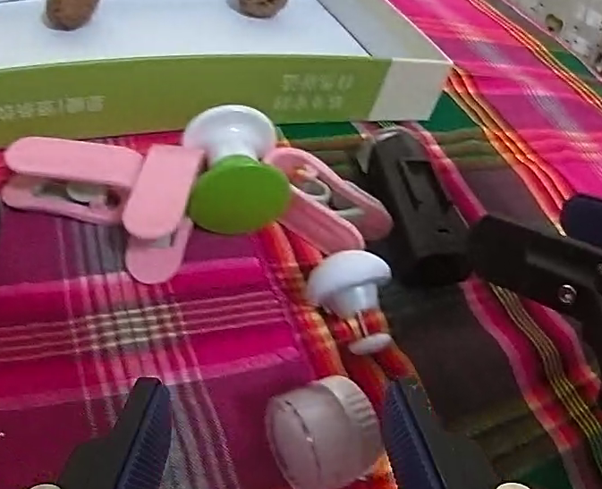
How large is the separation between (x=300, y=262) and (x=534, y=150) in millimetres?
170

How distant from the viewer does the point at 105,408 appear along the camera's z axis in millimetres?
135

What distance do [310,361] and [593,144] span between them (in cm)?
25.5

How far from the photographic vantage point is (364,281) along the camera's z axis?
0.161 metres

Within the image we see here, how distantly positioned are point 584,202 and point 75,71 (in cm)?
18.5

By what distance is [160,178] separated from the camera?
16.7 cm

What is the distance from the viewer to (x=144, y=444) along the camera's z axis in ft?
0.305

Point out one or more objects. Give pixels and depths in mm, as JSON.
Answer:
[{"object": "green tray", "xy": [168, 62], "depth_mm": 188}, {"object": "small translucent cap", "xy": [322, 432], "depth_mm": 119}]

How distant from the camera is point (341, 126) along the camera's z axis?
0.245m

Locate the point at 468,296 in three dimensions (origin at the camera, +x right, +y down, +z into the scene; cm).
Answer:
(6.1, 1.9, 19.3)

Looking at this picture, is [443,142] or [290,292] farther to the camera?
[443,142]

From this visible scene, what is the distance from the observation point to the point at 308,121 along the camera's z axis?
0.784 ft

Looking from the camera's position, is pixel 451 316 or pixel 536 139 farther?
pixel 536 139

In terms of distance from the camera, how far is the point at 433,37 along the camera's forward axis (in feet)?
1.158

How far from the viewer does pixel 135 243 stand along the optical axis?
16.5cm

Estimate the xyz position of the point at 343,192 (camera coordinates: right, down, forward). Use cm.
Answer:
(1.5, -1.8, 19.0)

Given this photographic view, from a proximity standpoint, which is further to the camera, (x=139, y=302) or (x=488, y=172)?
(x=488, y=172)

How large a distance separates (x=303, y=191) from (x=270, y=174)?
2.8cm
